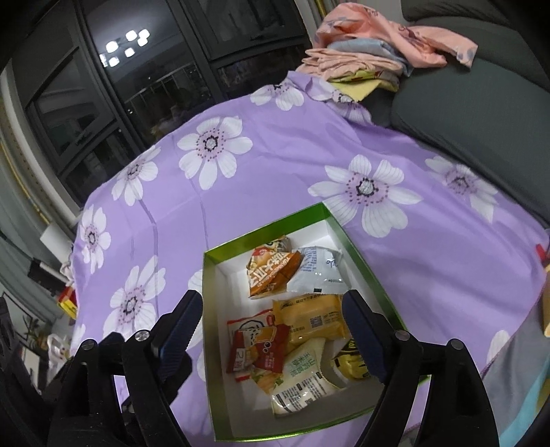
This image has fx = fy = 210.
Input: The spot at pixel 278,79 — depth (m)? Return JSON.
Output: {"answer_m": 1.093}
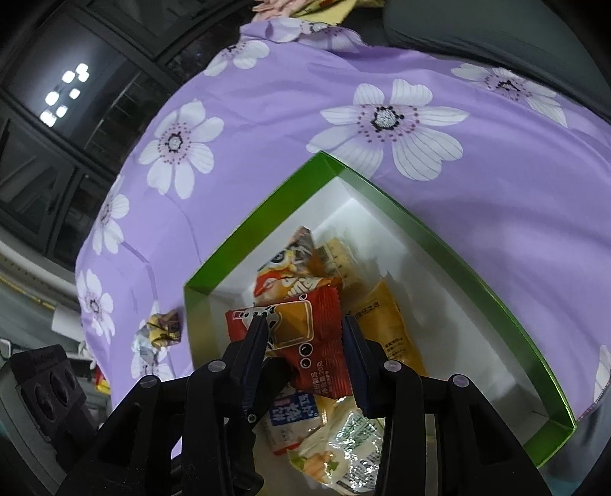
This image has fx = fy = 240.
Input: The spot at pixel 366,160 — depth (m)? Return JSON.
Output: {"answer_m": 0.266}
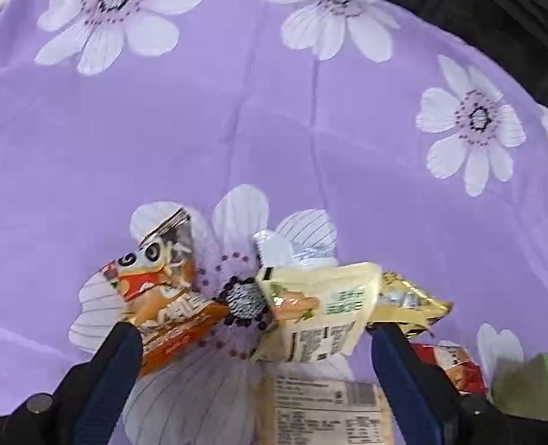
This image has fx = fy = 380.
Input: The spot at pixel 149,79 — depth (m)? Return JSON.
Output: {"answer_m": 0.429}
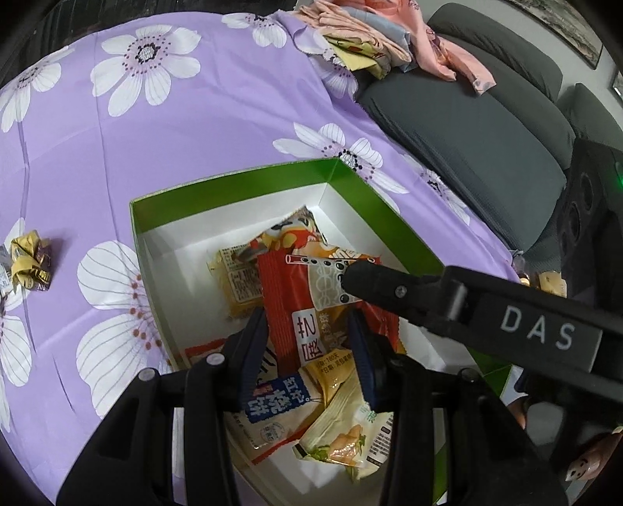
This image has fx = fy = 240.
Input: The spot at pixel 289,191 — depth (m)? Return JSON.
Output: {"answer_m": 0.230}
